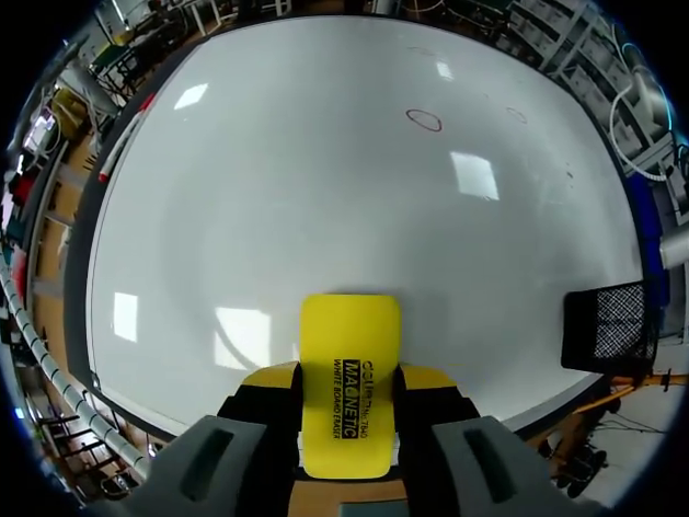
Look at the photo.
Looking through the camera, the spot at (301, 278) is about 5.4 inches away.
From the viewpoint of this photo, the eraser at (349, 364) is 3.7 inches away.
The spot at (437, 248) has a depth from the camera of 5.6 inches.
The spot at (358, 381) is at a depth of 3.6 inches.
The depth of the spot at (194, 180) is 6.0 inches.
